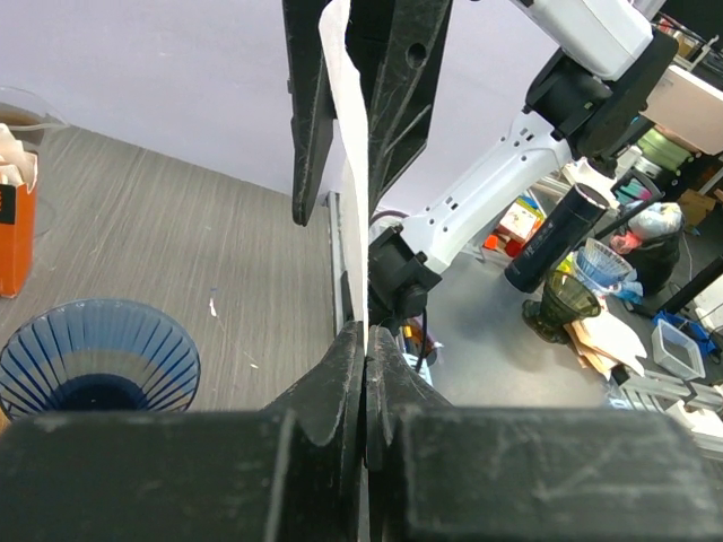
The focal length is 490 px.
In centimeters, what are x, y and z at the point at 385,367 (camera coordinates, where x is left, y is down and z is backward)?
(-0.5, 2.0, -10.3)

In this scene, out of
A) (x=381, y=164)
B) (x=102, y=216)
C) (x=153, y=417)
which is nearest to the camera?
(x=153, y=417)

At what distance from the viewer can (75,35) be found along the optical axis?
0.654 meters

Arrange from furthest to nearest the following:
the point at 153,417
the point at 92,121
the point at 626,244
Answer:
the point at 626,244
the point at 92,121
the point at 153,417

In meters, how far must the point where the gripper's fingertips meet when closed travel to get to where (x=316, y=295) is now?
0.515

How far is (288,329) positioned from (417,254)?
0.184 metres

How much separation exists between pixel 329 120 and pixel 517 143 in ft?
1.123

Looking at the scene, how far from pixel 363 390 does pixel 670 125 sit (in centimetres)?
116.6

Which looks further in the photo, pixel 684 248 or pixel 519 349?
pixel 684 248

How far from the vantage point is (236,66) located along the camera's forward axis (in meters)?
0.700

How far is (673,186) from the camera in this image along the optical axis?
4.163 m

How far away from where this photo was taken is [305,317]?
62.1 cm

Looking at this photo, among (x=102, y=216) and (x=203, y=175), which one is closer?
(x=102, y=216)

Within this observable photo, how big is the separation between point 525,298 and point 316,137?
74.9 cm

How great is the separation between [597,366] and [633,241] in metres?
2.767

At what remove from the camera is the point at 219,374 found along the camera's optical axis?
0.509 metres

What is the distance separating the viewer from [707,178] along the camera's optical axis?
4196 millimetres

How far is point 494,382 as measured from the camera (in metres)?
0.681

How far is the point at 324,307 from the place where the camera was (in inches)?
25.60

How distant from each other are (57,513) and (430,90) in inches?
9.41

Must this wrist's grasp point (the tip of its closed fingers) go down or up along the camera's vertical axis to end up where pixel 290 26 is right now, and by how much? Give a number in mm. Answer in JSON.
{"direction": "up", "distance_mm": 121}

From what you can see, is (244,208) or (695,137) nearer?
(244,208)

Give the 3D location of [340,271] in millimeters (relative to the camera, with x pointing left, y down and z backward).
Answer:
(30, 1, -719)

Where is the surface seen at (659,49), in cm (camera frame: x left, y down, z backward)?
(-26.7, -19.9, -43.0)

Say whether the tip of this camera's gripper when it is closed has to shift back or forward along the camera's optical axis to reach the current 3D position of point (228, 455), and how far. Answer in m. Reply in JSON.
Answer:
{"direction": "back", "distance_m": 0.117}

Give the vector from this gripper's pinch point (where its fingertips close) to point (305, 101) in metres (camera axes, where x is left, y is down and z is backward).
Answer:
(0.025, -0.093, -0.064)

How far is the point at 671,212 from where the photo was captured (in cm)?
315.3
